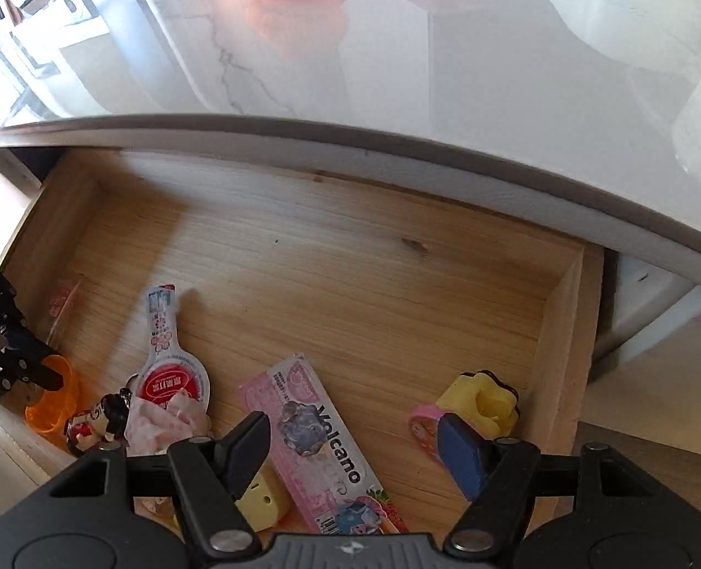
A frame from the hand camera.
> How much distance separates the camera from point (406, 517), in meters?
0.201 m.
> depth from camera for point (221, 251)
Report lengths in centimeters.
28.1 cm.
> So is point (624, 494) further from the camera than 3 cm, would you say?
Yes.
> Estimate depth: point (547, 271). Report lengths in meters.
0.209 m.
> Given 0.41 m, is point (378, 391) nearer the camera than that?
Yes.
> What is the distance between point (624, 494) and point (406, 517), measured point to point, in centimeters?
16.4 cm.
